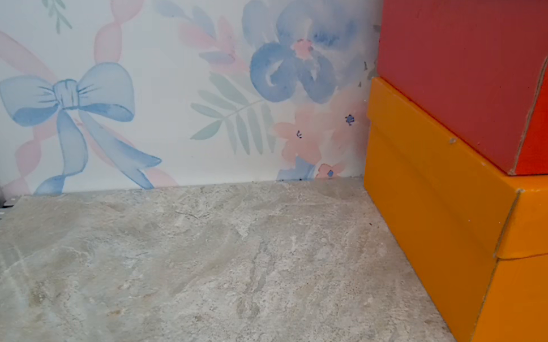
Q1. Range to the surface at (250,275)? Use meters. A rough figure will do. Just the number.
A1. 0.31

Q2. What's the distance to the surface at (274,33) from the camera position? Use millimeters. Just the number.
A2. 444

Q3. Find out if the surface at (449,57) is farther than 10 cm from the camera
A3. Yes

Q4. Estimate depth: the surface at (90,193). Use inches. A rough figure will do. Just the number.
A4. 18

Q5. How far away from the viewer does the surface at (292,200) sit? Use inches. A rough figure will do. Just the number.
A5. 17

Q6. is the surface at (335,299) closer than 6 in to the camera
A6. No

